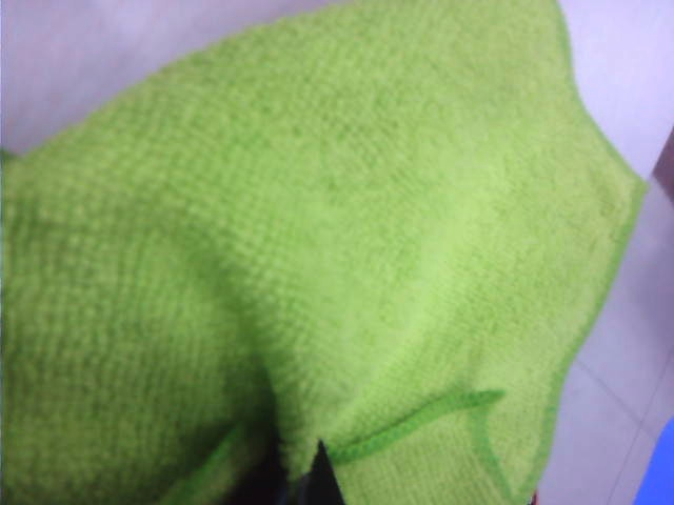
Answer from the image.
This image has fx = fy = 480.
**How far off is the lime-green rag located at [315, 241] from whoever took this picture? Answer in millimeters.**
Around 83mm

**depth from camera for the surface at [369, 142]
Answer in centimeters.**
Around 9.2cm

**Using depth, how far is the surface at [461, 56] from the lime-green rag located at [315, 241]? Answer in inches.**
Around 2.4in

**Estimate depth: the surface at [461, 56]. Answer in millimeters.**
Around 112mm

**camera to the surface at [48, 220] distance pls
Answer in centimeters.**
Around 6.5cm

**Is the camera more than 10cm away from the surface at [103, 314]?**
No

